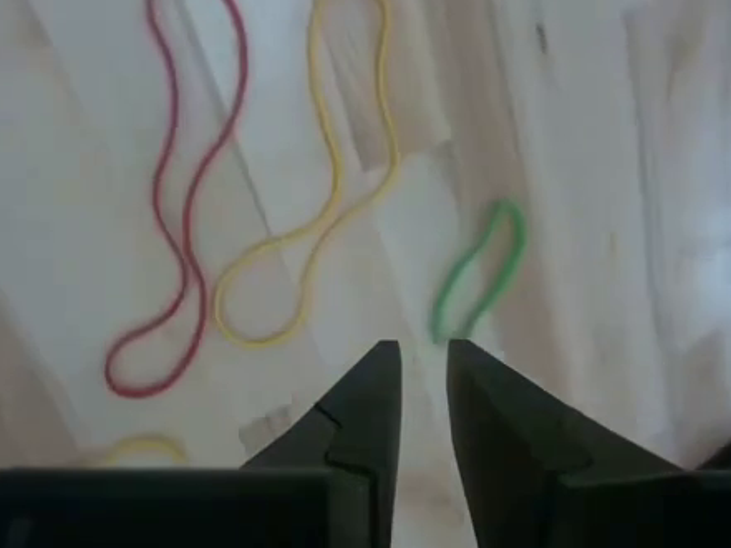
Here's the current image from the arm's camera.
[request] Find the real distance, not the image one, between pixel (360, 456) and pixel (557, 537). Reply in plain English.
[reply] The direct distance between pixel (360, 456) and pixel (557, 537) works out to 2.3 cm.
[request] How far off is pixel (388, 272) from whoever took this picture? Reply in plain English.
[reply] In camera coordinates, pixel (388, 272) has a depth of 23.9 cm.
[request] Which is nearer to the camera, would you say: pixel (188, 378) or pixel (360, 456)? Reply in plain English.
[reply] The nearer to the camera, of pixel (188, 378) and pixel (360, 456), is pixel (360, 456).
[request] Less than 50 cm from the camera: is that where pixel (154, 121) is? (yes/no)
[reply] yes
[request] I'm wondering how far pixel (83, 325) is from pixel (154, 121). Reply in plain English.
[reply] Pixel (154, 121) and pixel (83, 325) sit about 7.6 cm from each other.
[request] how far apart pixel (388, 272) and pixel (355, 414)
Reply in plain English.
[reply] The distance separating pixel (388, 272) and pixel (355, 414) is roughly 16.7 cm.
[request] So how far away from us is pixel (83, 325) in this picture? Reply in plain English.
[reply] Looking through the camera, pixel (83, 325) is about 19.2 cm away.
[request] please estimate depth for pixel (557, 537)
Reply in plain English.
[reply] Pixel (557, 537) sits 5.9 cm from the camera.
